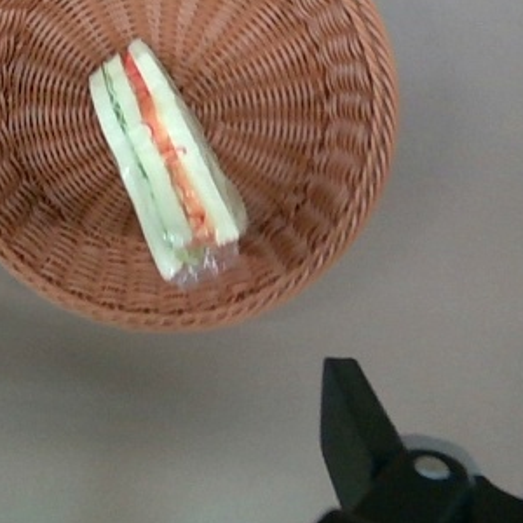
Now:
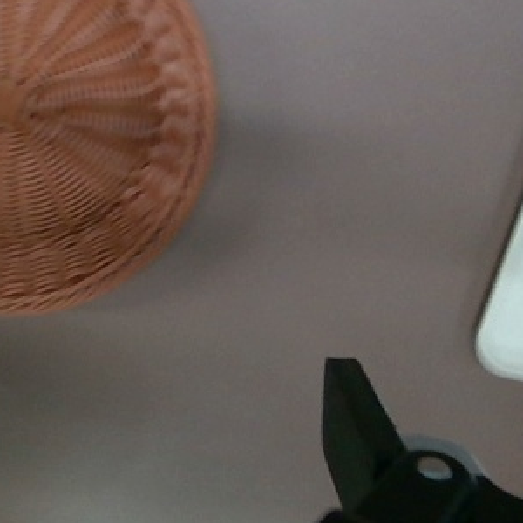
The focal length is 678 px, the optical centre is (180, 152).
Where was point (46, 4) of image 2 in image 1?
[207, 5]
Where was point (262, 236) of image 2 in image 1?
[425, 243]
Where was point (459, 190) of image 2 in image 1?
out of view
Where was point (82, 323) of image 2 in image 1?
[233, 333]
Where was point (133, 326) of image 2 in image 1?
[285, 336]
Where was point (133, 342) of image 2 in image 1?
[285, 352]
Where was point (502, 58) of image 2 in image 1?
out of view
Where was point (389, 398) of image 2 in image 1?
out of view
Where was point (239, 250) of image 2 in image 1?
[401, 257]
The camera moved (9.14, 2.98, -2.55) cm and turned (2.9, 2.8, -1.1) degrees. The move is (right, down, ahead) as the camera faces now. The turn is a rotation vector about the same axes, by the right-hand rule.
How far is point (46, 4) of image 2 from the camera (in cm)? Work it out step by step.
In image 1: (207, 5)
Lens distortion: small
Without the rotation = (207, 5) rotated by (-2.9, -2.8, 1.1) degrees = (176, 41)
Parallax in x = 176 - 46 = 130 px
Pixels from centre = 176 - 180 = -4 px
Depth = (focal length · move right - pixels from centre · move ahead) / parallax = (678 · 9.14 - (-4) · (-2.55)) / 130 = (6196.92 - 10.2) / 130 = 6186.72 / 130 = 47.6 cm
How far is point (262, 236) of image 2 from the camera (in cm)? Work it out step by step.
In image 1: (425, 243)
Lens distortion: small
Without the rotation = (425, 243) rotated by (-2.9, -2.8, 1.1) degrees = (388, 281)
Parallax in x = 388 - 262 = 126 px
Pixels from centre = 388 - 180 = 208 px
Depth = (focal length · move right - pixels from centre · move ahead) / parallax = (678 · 9.14 - 208 · (-2.55)) / 126 = (6196.92 - (-530.4)) / 126 = 6727.32 / 126 = 53.4 cm
